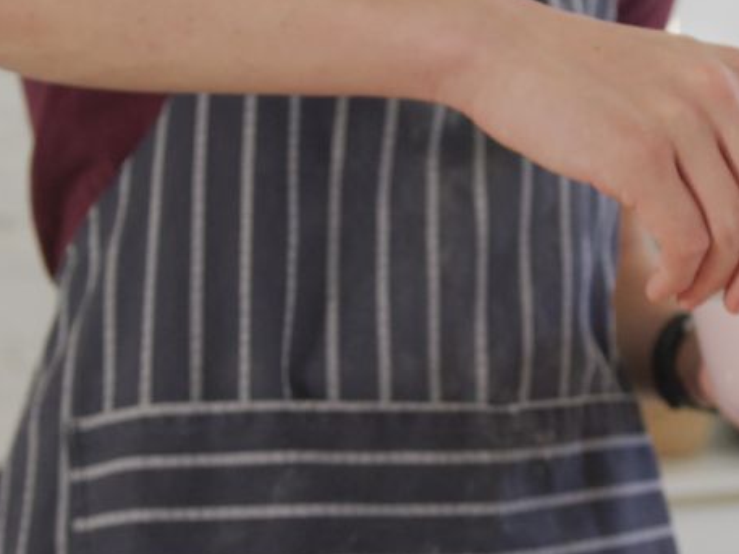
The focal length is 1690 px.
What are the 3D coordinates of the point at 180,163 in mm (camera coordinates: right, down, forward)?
(-103, -62, 937)

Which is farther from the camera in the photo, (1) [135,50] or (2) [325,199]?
(2) [325,199]

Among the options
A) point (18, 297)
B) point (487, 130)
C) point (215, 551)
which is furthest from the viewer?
point (18, 297)

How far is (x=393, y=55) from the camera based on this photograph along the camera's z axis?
0.70 meters

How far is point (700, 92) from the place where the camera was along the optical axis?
651 mm

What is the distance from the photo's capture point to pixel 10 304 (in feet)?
7.83

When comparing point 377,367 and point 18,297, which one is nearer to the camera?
point 377,367

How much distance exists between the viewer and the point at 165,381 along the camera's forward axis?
0.92 m

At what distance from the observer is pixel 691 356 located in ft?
3.57

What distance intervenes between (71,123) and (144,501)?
22 cm

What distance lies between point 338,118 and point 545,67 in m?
0.30

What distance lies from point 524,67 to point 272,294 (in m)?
0.30

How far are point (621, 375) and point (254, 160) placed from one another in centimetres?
30

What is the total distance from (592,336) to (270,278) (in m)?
0.22

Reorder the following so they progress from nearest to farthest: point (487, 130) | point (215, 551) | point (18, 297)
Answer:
point (487, 130) < point (215, 551) < point (18, 297)

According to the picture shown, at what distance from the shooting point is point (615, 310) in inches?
45.9

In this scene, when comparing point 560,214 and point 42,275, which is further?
point 42,275

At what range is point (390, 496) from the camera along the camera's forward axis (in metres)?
0.91

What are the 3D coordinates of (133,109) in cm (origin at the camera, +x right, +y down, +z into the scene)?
(-13, -10, 97)

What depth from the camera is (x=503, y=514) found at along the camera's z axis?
0.93 m

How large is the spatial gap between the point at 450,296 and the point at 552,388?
0.09m

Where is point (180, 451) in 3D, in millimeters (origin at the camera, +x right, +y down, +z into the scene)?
(-99, 91, 902)

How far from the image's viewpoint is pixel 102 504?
0.92 m
